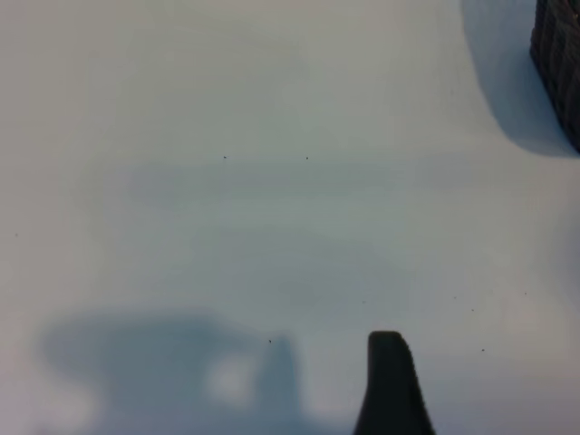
What distance is the spot at pixel (277, 243) from the camera at, in inches? Reply in plain English.
Answer:
It's roughly 13.7 inches from the lens.
In this picture, how far from the camera is the spot at pixel (294, 285), in inches? Reply in plain English.
Answer:
Its depth is about 13.1 inches.
How far into the scene is the spot at pixel (335, 42), counting from the camera, in inches? Reply in plain English.
Answer:
The camera is 17.9 inches from the spot at pixel (335, 42).
Let me know how far beyond the spot at pixel (214, 255) the spot at pixel (441, 119) sits along the viewing direction. (in inches) Reply in plain English.
Answer:
By about 2.8 inches.
For this image, determine the depth of the spot at pixel (120, 297). (in inches) Reply in plain English.
Answer:
Maybe 12.7 inches.
I want to know how far the spot at pixel (416, 267) is from the camera. (in inches) Reply in plain English.
Answer:
13.4 inches from the camera.
